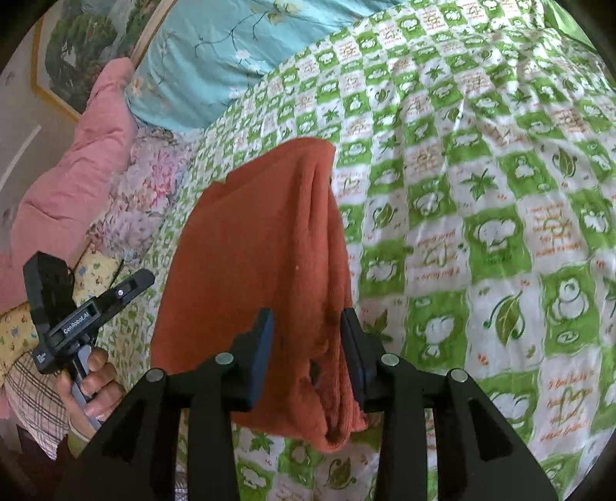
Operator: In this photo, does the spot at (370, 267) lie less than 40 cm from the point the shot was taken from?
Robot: yes
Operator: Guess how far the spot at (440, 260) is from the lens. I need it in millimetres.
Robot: 123 mm
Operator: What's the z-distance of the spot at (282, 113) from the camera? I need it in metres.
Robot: 0.341 m
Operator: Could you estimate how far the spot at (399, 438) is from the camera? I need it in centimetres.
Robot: 4.2 cm
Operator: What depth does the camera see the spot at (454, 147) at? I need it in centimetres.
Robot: 14.8 cm
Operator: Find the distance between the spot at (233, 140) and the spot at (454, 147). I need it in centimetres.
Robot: 41.1 cm
